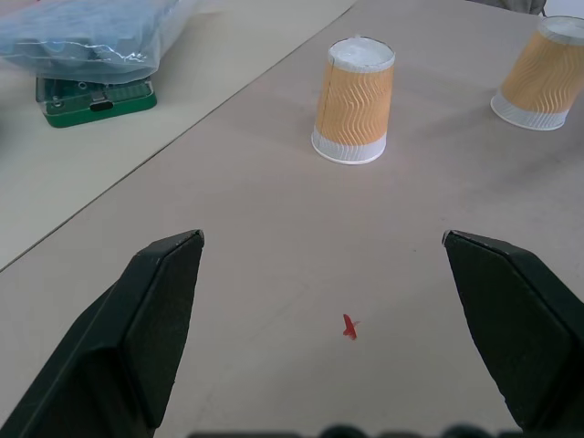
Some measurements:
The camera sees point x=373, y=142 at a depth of 31 cm.
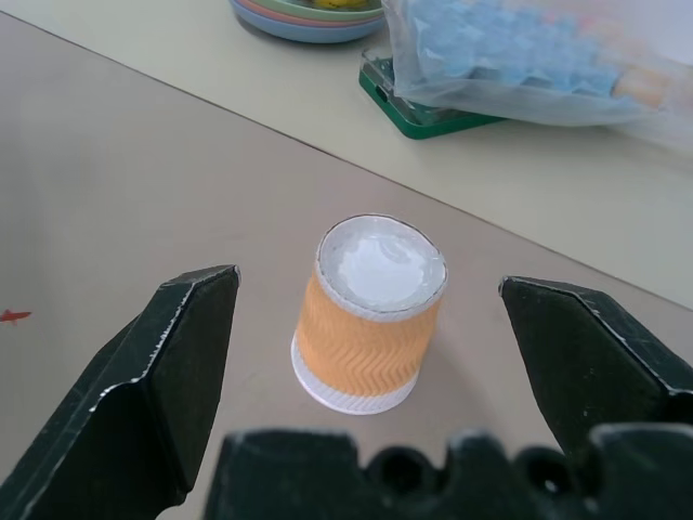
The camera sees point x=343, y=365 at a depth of 19 cm.
